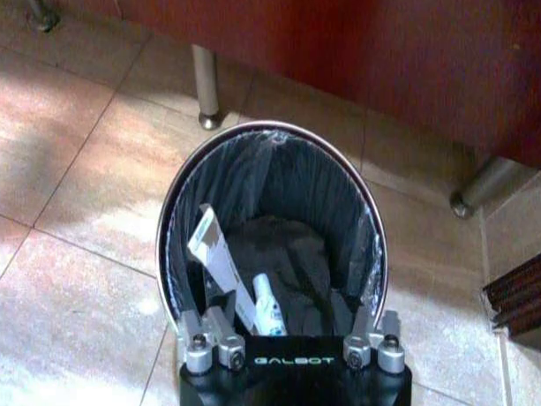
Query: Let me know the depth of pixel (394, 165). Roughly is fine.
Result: 684mm.
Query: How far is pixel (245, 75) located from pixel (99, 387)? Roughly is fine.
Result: 593mm.
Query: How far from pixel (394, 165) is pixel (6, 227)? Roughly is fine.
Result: 813mm.
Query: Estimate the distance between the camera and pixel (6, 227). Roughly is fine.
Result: 542mm.
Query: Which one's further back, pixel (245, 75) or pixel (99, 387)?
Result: Pixel (245, 75).
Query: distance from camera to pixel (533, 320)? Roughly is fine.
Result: 476mm.
